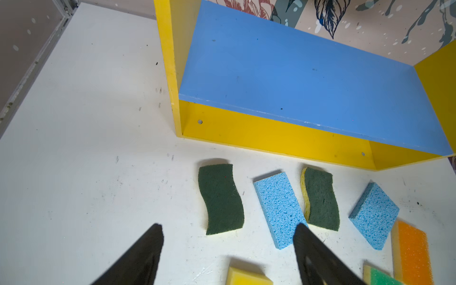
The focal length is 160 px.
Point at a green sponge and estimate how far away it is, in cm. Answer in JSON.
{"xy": [217, 187], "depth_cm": 29.9}
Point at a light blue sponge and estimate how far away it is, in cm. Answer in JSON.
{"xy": [372, 217], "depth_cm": 36.1}
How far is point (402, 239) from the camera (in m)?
0.354
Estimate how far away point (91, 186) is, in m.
0.277
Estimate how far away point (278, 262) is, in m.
0.298
